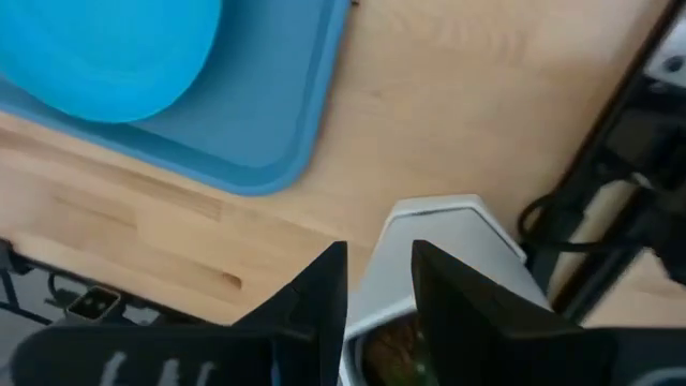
Aligning the claw with the plate at (105, 57) in the tool frame takes 9 inches left and 2 inches up.
Only counting the approach direction, the plate at (105, 57) is forward of the fingertip plane by 9 inches.
